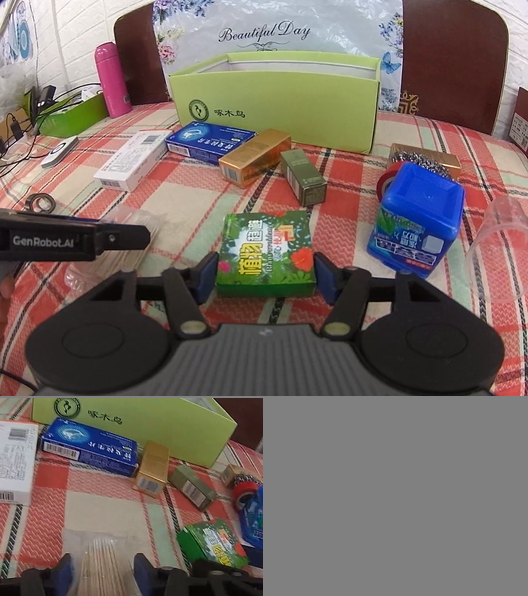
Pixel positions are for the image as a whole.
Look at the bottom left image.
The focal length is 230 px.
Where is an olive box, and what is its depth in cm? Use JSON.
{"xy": [193, 487], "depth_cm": 25.4}
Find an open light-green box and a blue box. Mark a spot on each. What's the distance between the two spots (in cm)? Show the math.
Open light-green box: pixel (130, 404), depth ≈ 26.8 cm
Blue box: pixel (89, 446), depth ≈ 25.0 cm
Offset across the image ≈ 7.7 cm
Depth offset = 26.8 - 25.0 = 1.8 cm
Total distance = sqrt(offset across the image^2 + depth offset^2) = sqrt(7.7^2 + 1.8^2) = 7.9 cm
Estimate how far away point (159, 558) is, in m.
0.19
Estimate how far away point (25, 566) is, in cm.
15.6
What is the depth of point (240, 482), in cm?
28.3
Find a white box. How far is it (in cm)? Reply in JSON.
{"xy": [0, 460], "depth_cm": 19.7}
